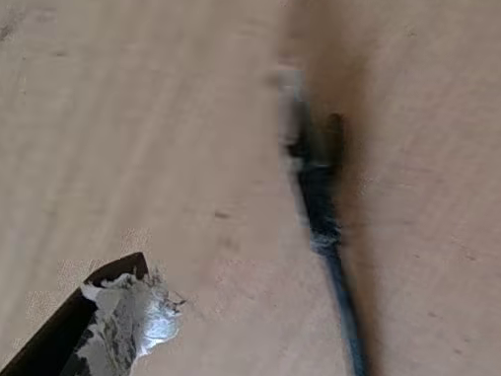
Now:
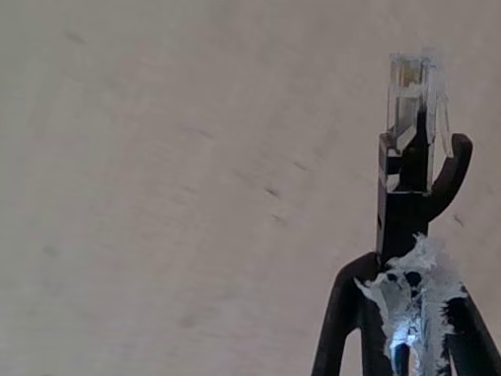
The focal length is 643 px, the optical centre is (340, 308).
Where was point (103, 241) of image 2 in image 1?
out of view
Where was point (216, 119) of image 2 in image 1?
out of view
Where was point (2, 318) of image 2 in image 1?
out of view
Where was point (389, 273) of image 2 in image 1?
on the gripper
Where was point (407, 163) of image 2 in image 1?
on the gripper
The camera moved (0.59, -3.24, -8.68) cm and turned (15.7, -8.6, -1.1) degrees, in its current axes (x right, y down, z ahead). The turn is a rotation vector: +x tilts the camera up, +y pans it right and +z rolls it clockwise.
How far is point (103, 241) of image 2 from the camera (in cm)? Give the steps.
Same point in image 1: out of view, so can't triangulate
Depth by eye ~ 26.6 cm
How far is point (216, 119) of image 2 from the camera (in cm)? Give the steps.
Same point in image 1: out of view, so can't triangulate
Depth by eye ~ 24.3 cm
